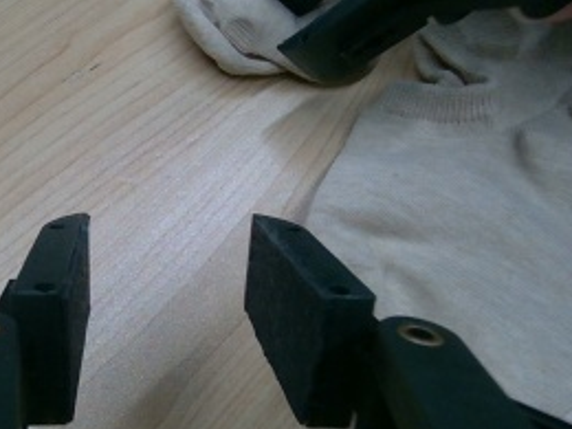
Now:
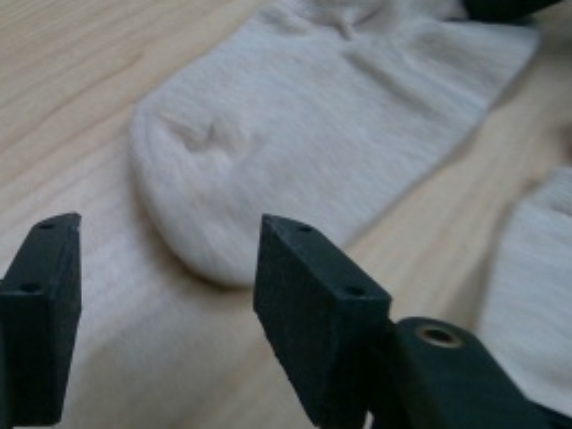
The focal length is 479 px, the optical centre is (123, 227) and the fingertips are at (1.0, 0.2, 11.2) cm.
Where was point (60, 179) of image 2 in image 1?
[7, 145]
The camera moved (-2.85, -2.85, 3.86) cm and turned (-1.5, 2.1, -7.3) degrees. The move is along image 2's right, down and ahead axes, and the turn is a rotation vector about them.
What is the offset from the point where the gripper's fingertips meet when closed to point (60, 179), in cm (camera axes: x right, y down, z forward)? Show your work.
In image 1: (7, 145)
Lens distortion: small
With the camera's turn undone = (7, 145) rotated by (1.5, -2.1, 7.3) degrees = (0, 116)
Shift in y = 116 − 179 = -63 px
Pixels from centre = 116 − 227 = -111 px
Depth = (focal length × move down − pixels from centre × move ahead) / shift = (479 × (-2.85) − (-111) × 3.86) / (-63) = (-1365.15 − (-428.46)) / (-63) = -936.69 / (-63) = 14.9 cm
Right of the camera = (x − centre x) × depth / focal length = (60 − 123) × 14.9 / 479 = -2.0 cm
Down from the camera = (y − centre y) × depth / focal length = (179 − 227) × 14.9 / 479 = -1.5 cm
Offset = (right, down, depth) − fingertips = (-2.0, -1.5, 14.9) − (1.0, 0.2, 11.2) = (-3.0, -1.7, 3.7) cm
Is that point where the fingertips would close? no
